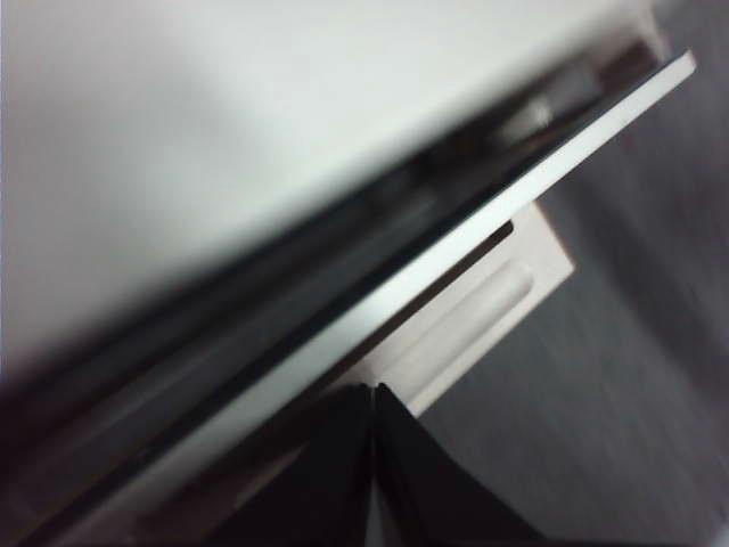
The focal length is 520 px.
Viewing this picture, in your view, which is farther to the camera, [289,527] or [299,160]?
[299,160]

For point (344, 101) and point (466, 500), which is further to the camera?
point (344, 101)

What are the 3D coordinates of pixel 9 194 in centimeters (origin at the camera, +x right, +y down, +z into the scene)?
(-7.0, -1.5, 10.0)

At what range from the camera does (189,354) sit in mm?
117

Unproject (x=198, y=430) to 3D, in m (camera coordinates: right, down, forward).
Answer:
(-0.033, 0.030, 0.098)

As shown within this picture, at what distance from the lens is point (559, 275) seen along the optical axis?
6.06 inches

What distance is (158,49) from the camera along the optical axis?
0.360 feet

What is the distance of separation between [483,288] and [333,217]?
0.046 metres

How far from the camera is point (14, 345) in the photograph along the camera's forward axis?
103 mm

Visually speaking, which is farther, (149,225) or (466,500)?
(149,225)

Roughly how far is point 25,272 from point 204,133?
0.046 meters

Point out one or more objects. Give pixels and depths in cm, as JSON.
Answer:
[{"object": "handle", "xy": [478, 326], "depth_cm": 14.2}]

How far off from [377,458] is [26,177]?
0.090 metres

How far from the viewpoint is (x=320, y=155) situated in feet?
0.414

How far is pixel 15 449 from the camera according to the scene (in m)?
0.106

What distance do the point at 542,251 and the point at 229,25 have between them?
0.330 feet

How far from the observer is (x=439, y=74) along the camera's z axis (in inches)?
5.43

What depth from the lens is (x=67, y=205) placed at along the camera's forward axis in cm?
10.5
